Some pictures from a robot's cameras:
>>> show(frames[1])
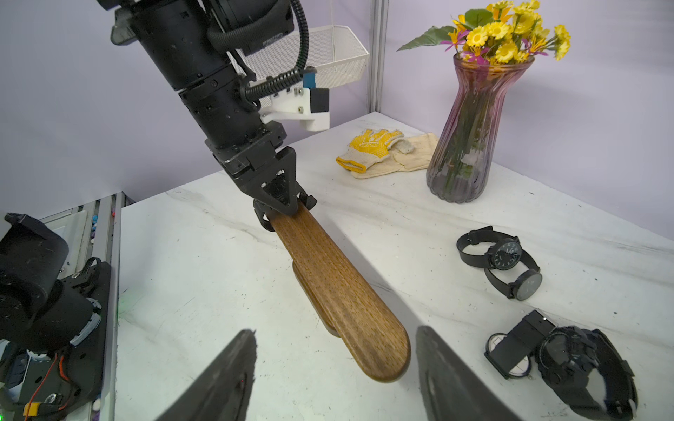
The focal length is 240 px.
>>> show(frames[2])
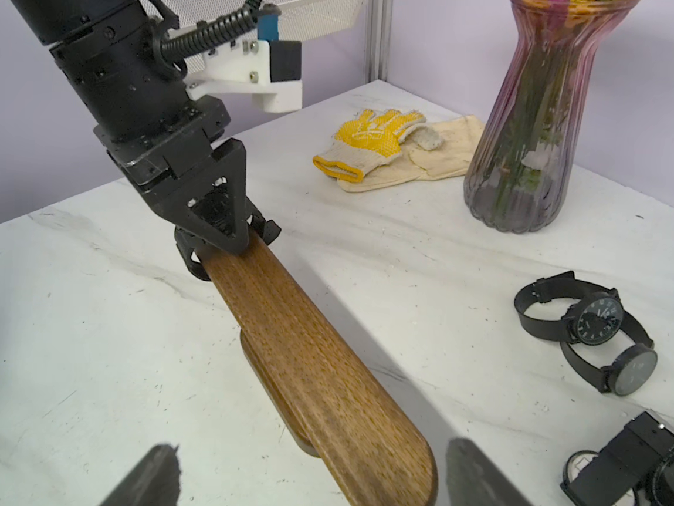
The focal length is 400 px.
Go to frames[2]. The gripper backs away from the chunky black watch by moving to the left.
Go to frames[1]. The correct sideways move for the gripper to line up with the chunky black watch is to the right.
